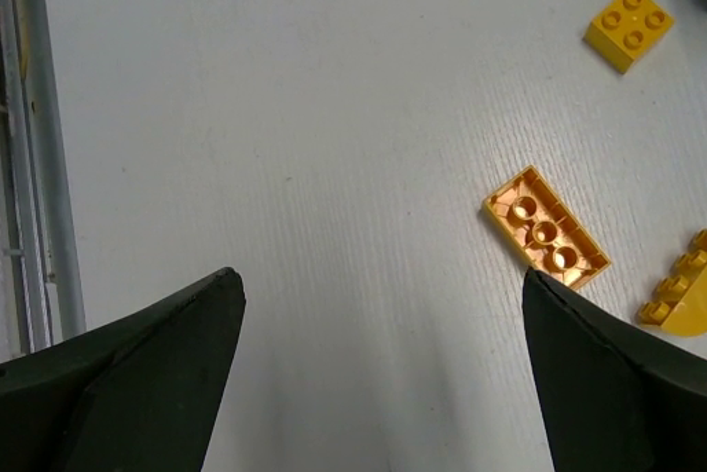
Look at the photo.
> Please identify whether the upturned oblong brick @ column 548, row 227 or the curved brick @ column 702, row 280 is farther from the gripper's fingertips.
The curved brick.
> camera frame: the location of the square brick @ column 627, row 26 relative to the upturned oblong brick @ column 548, row 227, as left/right, up/down, forward/back distances? Use inches.
Right: 1.8 in, up: 4.2 in and forward: 0.3 in.
